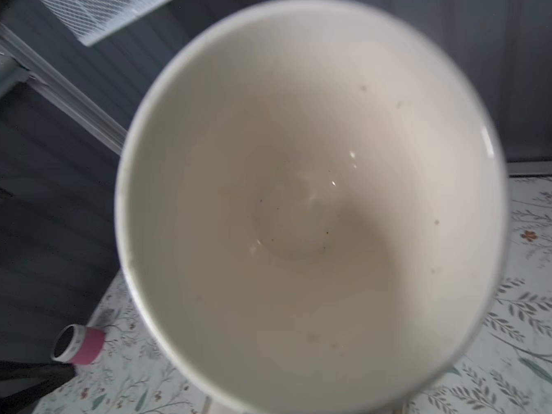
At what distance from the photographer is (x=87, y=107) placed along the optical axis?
71.2 cm

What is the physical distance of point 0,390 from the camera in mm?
270

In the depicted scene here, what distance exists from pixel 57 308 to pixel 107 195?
26.4 cm

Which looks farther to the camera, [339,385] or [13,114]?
[13,114]

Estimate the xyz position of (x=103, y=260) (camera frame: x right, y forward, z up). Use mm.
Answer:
(-432, 770, -126)

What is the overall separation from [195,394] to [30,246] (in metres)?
0.50

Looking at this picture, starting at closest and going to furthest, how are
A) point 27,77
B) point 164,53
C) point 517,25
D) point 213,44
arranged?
point 213,44, point 517,25, point 164,53, point 27,77

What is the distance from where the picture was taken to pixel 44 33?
1.849 ft

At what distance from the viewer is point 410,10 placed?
0.876ft

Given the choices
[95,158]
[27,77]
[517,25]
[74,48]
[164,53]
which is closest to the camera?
[517,25]

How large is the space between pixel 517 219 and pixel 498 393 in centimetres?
18.6

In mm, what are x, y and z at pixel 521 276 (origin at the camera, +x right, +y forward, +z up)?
(279, 279, -73)

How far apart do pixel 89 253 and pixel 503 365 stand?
0.85 meters

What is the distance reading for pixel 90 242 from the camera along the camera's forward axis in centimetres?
74.8

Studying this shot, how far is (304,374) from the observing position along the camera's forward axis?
66mm

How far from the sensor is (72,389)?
0.59 metres

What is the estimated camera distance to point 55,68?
64.9cm

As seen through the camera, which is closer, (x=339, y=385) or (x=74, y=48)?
(x=339, y=385)

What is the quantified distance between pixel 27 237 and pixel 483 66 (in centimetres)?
86.8

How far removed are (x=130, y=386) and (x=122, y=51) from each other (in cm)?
54.0

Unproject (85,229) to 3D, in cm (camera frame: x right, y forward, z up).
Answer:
(-45.7, 74.0, -5.0)

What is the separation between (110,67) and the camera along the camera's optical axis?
56.9 cm
